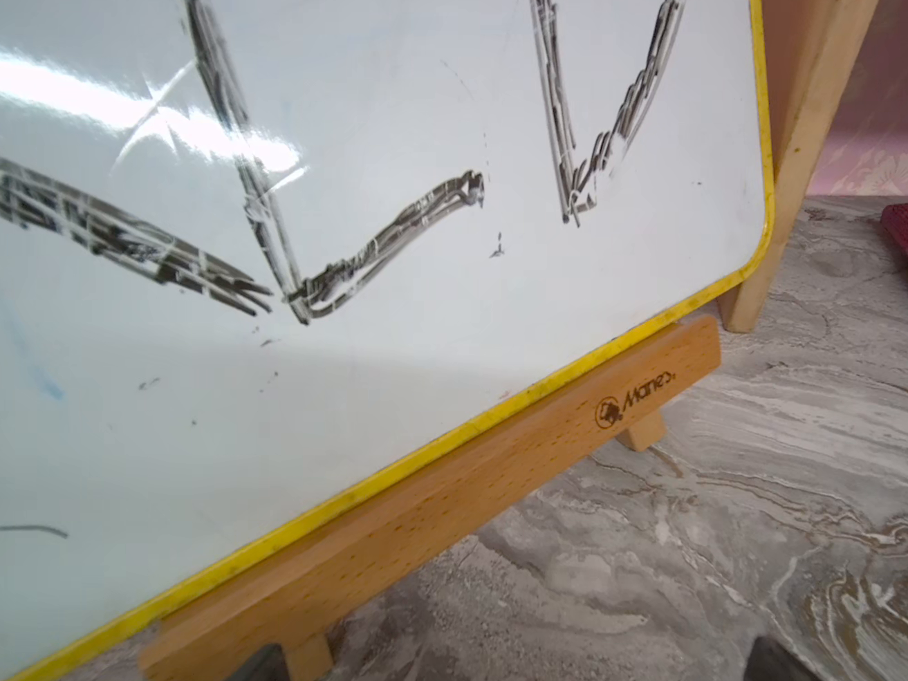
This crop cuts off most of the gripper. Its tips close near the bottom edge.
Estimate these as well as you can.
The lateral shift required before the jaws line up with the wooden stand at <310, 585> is 2.0 inches left.
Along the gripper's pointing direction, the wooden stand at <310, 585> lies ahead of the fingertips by 0.8 inches.
